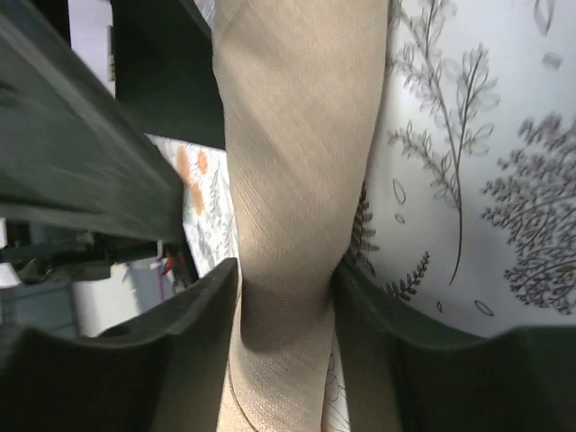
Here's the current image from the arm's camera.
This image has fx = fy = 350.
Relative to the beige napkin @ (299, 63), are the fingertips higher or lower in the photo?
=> lower
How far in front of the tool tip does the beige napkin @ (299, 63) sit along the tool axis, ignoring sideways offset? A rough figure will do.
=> 23 mm
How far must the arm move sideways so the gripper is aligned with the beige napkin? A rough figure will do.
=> 5 mm to the right
